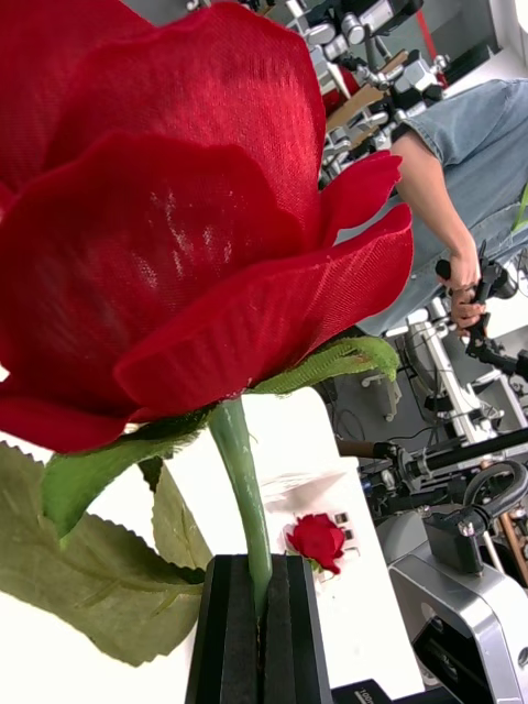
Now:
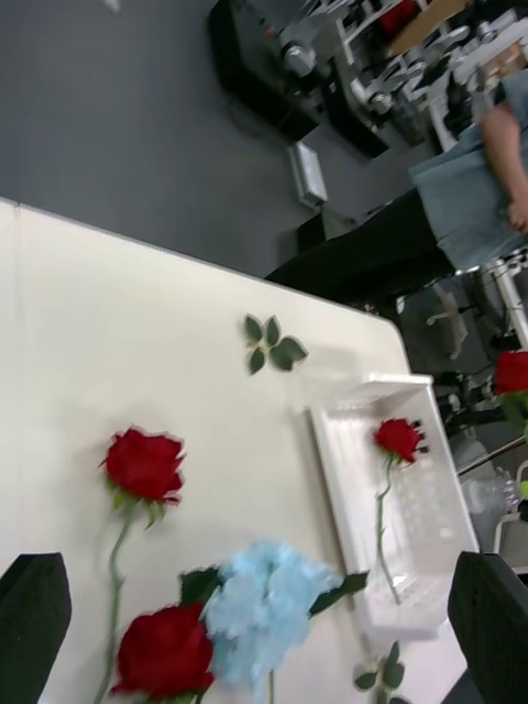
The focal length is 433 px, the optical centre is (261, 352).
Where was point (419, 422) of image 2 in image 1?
[345, 516]
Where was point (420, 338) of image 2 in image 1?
[356, 400]
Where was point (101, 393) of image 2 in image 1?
out of view
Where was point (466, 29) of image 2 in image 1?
[385, 114]
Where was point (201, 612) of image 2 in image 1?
out of view
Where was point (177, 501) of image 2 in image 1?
out of view
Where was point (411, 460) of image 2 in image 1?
[336, 568]
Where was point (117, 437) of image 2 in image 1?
out of view
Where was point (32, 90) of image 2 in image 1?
out of view
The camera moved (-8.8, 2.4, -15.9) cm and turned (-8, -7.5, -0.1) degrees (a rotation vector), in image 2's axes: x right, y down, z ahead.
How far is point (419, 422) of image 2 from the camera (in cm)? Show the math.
Same point in image 1: (345, 516)
Lens distortion: small
With the camera's turn undone = (345, 516) rotated by (8, 7.5, 0.1) degrees = (401, 454)
Disparity in y = 454 - 422 = 32 px
Pixels from centre = 454 - 352 = 102 px
Depth = (focal length · move down - pixels from centre · move ahead) / disparity = (433 · 2.4 - 102 · (-15.9)) / 32 = (1039.2 - (-1621.8)) / 32 = 2661 / 32 = 83.2 cm
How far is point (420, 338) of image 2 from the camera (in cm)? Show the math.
Same point in image 1: (356, 400)
Lens distortion: small
With the camera's turn undone = (356, 400) rotated by (8, 7.5, 0.1) degrees = (417, 340)
Disparity in x = 417 - 420 = -3 px, too small to triangulate
Depth by eye ≈ 329.7 cm
